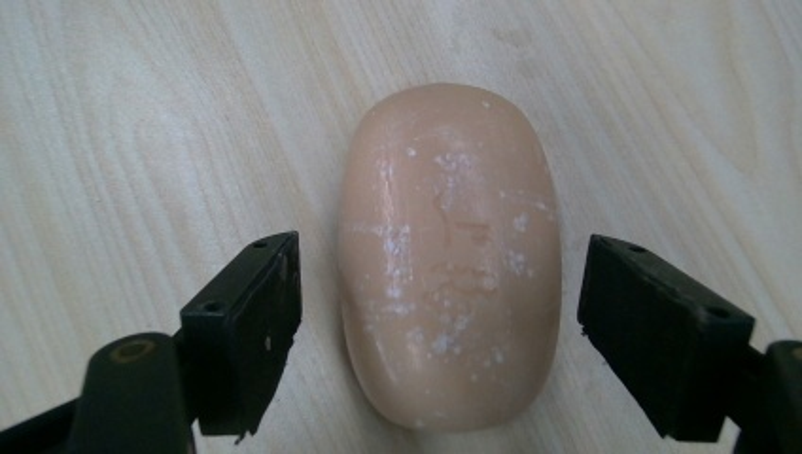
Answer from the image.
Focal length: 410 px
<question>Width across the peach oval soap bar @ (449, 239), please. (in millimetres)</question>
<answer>roughly 56 mm</answer>
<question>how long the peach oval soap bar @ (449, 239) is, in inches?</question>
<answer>roughly 3.5 in</answer>
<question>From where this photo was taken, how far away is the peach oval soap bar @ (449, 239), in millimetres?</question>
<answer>roughly 99 mm</answer>
